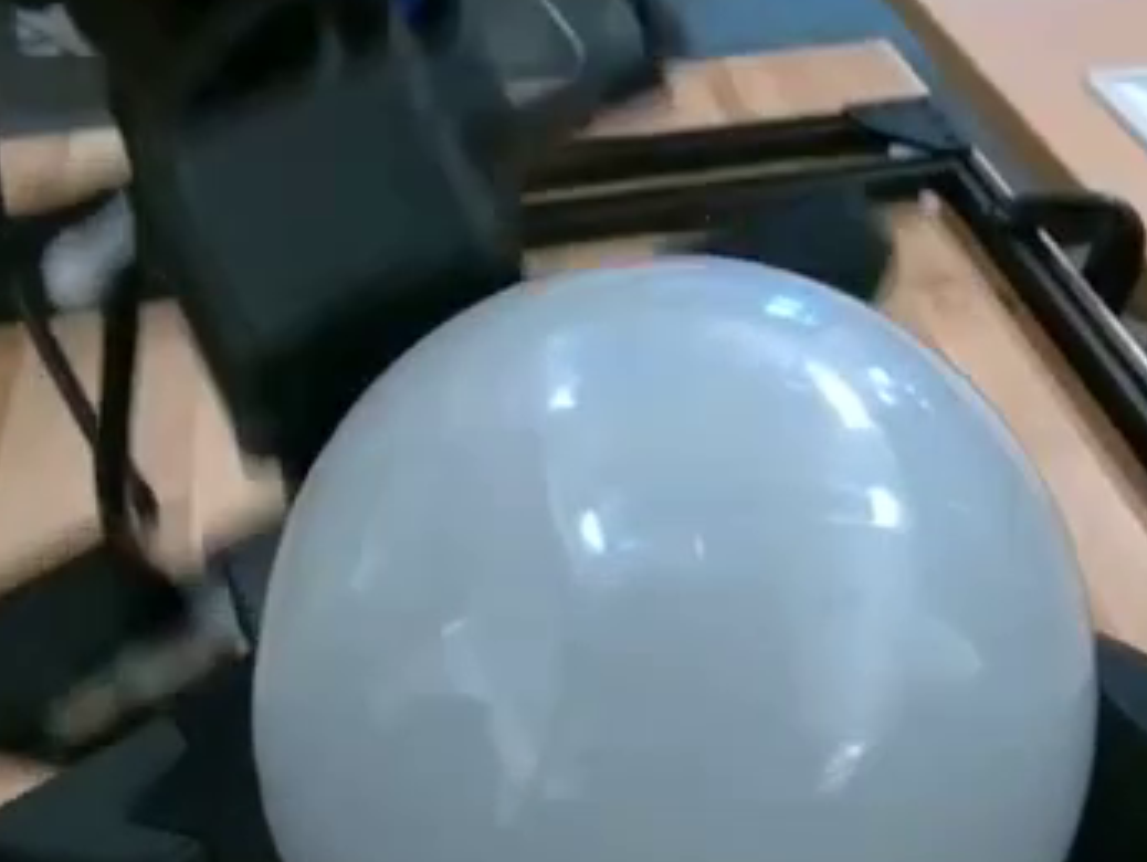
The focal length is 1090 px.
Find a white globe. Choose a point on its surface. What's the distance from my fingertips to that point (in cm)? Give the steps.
Where the fingertips would meet: pixel (700, 621), depth ≈ 10.9 cm
White globe: pixel (674, 658), depth ≈ 6.7 cm
Ahead = object depth - fingertip depth = 6.7 - 10.9 = -4.2 cm
Right of the fingertips ≈ -0.6 cm
Down from the fingertips ≈ -0.5 cm
Total distance = √(ahead² + right² + down²) = √((-4.2)² + (-0.6)² + (-0.5)²) = 4.3 cm
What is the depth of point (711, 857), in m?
0.066
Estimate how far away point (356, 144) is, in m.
0.155
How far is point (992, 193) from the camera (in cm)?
63.6
